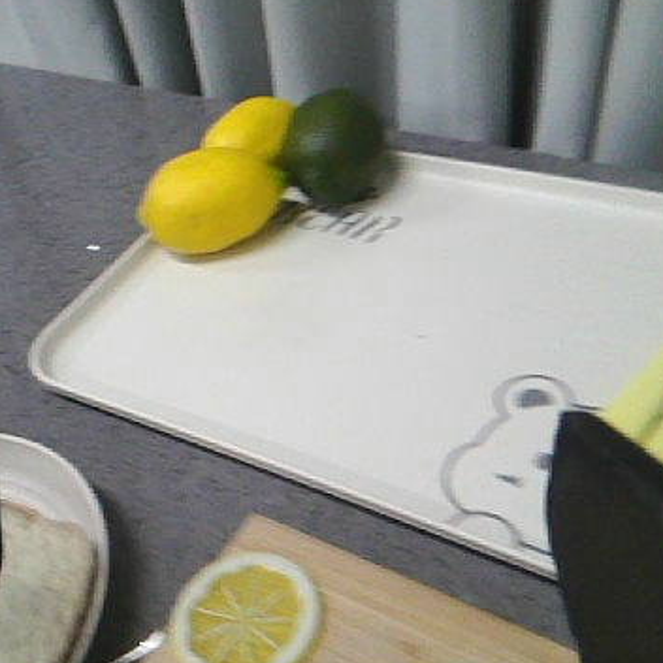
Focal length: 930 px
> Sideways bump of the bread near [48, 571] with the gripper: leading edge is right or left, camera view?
left
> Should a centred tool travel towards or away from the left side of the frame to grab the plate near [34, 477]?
towards
